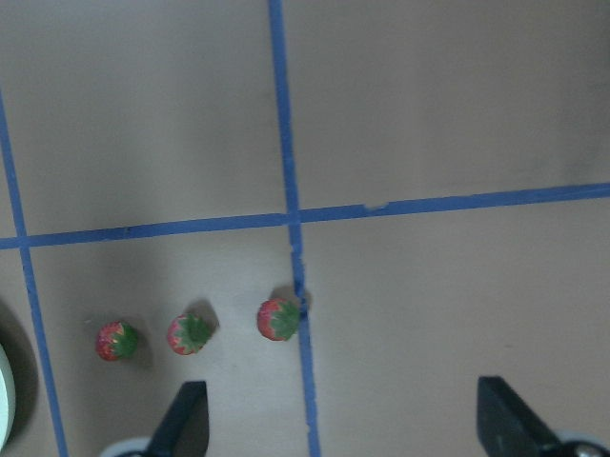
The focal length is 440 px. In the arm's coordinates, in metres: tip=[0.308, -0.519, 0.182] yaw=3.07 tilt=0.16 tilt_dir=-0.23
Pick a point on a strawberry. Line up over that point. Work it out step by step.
Strawberry: pixel (278, 313)
Spot straight below the gripper: (362, 288)
Gap right in the image ≈ -0.059 m
Gap up in the image ≈ -0.013 m
Image right, in the arm's axes = (cos(yaw), sin(yaw)) = (cos(3.07), sin(3.07)) = (-0.997, 0.072)
Image up, in the arm's axes = (-sin(yaw), cos(yaw)) = (-0.072, -0.997)
Move = gap right · image right + gap up · image up = -0.059 · (-0.997, 0.072) + (-0.013) · (-0.072, -0.997) = (0.060, 0.009) m
Target = tip + move = (0.308, -0.519) + (0.060, 0.009) = (0.368, -0.510) m
Length of the move = √(0.060² + 0.009²) = 0.061 m
Lined up before moving (within 0.02 m)? 0.061 ≥ 0.02, so no
